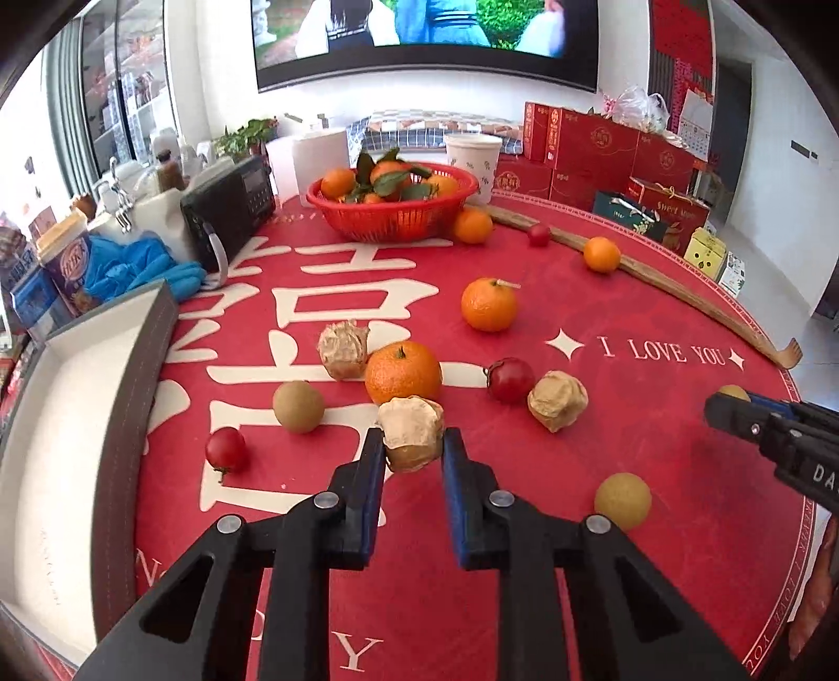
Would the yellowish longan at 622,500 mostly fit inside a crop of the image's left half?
No
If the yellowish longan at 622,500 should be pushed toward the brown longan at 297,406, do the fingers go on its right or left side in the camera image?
Right
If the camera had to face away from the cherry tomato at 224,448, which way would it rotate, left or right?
Right
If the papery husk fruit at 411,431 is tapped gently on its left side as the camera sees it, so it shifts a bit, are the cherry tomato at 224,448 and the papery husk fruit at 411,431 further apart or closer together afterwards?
Further apart
